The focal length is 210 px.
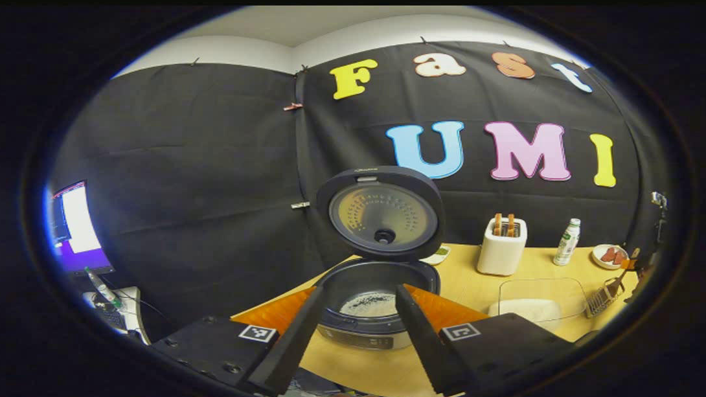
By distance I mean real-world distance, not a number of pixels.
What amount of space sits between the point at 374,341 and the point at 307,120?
4.001 feet

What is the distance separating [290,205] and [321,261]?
453 mm

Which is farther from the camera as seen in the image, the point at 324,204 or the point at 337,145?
the point at 337,145

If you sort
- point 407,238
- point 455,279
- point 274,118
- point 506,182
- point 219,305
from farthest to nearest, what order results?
point 274,118 → point 219,305 → point 506,182 → point 455,279 → point 407,238

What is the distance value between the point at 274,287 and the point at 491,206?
1241mm

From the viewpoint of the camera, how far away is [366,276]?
429 millimetres

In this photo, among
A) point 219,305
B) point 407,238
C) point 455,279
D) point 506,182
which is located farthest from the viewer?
point 219,305

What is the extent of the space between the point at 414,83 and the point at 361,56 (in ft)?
1.294

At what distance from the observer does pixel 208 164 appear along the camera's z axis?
804mm

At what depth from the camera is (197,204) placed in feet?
2.523

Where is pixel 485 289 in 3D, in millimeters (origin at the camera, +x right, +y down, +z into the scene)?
(372, 286, 441)

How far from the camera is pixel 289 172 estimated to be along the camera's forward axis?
1.155 metres

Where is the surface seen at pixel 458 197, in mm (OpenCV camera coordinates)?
(447, -10, 792)

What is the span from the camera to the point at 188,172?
0.728 m

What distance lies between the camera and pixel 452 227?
0.827 meters

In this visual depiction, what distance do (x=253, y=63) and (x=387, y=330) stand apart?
1.521 m

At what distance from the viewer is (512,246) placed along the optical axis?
1.441 feet

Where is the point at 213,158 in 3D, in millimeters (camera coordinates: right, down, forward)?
(-675, -227, 819)

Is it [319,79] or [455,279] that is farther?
[319,79]

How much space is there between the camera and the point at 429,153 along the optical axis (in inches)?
32.65

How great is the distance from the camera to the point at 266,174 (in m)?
1.050

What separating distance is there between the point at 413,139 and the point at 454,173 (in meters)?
0.243

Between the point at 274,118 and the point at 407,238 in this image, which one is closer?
the point at 407,238
